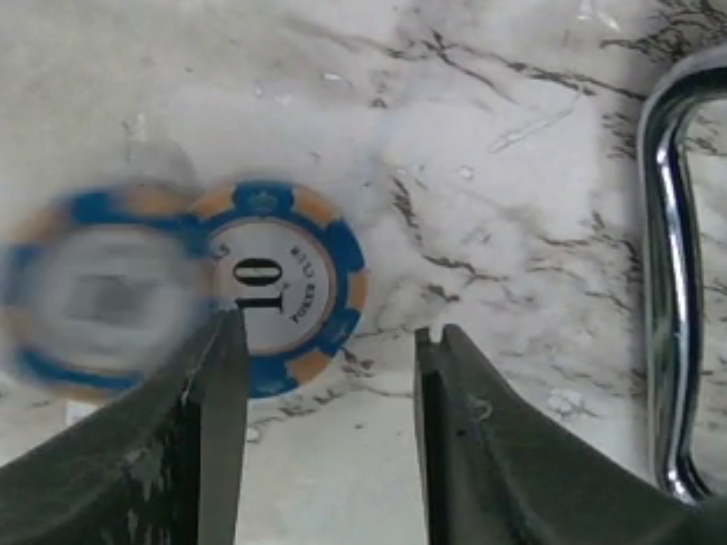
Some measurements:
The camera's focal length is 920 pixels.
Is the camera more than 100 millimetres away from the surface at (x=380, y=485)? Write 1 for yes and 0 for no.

1

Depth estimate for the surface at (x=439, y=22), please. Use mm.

The surface at (x=439, y=22) sits about 158 millimetres away.

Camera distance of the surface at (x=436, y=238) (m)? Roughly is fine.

The depth is 0.18 metres.

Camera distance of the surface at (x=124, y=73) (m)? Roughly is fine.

The camera is 0.16 metres from the surface at (x=124, y=73).

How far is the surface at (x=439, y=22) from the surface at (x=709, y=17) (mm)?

I get 49 millimetres.

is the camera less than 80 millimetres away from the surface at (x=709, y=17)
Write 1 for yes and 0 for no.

0

